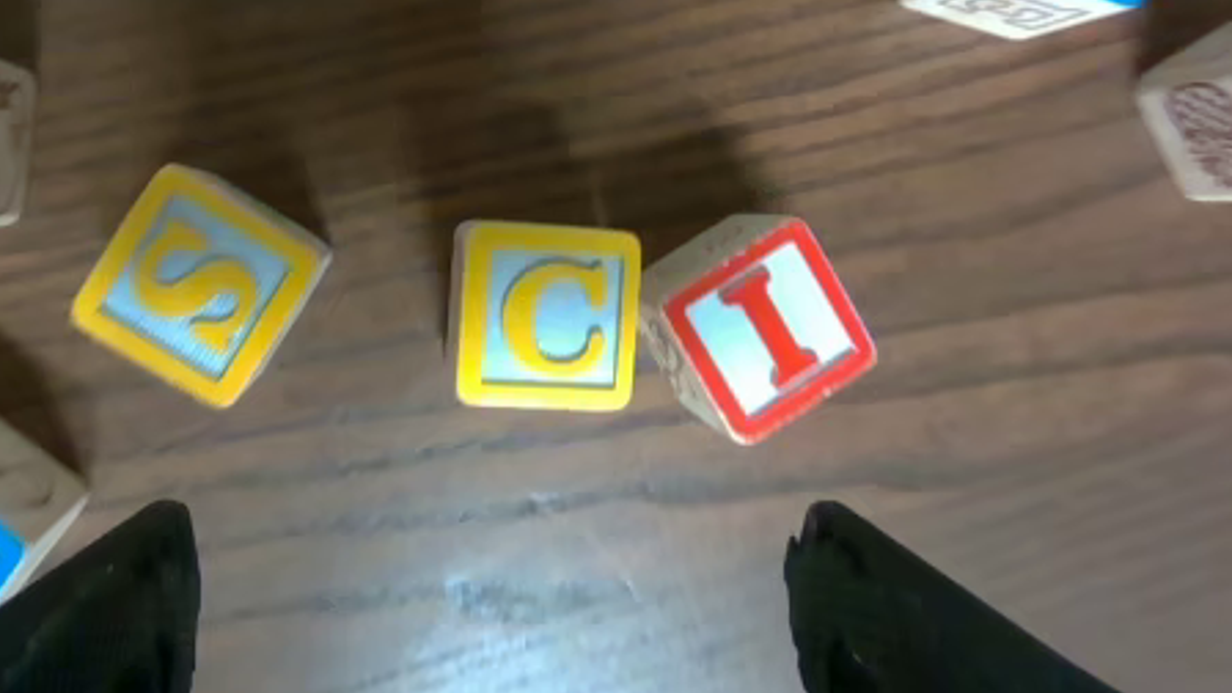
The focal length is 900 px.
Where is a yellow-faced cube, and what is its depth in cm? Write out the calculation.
Position in the image: (210, 268)
Edges: (149, 371), (252, 198)
Apparent span = √((252 - 149)² + (371 - 198)²) = 201 px
Physical span ≈ 3.2 cm
Depth = focal length · physical span / apparent span = 900 · 3.2 / 201 = 14.3 cm
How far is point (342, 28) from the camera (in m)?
0.17
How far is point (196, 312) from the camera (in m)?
0.14
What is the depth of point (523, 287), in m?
0.15
